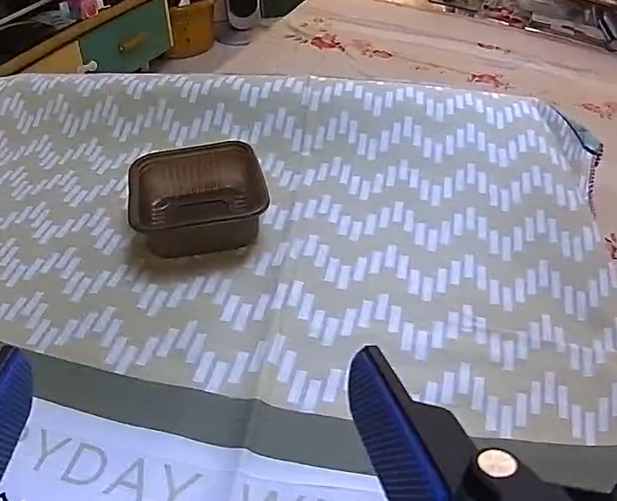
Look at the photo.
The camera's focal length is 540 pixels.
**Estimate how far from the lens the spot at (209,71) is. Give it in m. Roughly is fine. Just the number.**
2.04

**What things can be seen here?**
There is a plastic container, a zigzag-patterned cloth, a floral cloth, a cabinet with a green front, and parts of a gripper.

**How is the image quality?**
Fairly clear but slightly soft

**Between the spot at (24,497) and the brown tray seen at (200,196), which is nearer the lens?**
spot at (24,497)

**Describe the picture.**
An empty brown plastic container sits on a patterned cloth, with two dark blue and black gripper fingers at the near edge and household items in the background.

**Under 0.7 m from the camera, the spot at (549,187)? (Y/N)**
Y

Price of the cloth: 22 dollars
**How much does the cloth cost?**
The cloth costs 22 dollars.

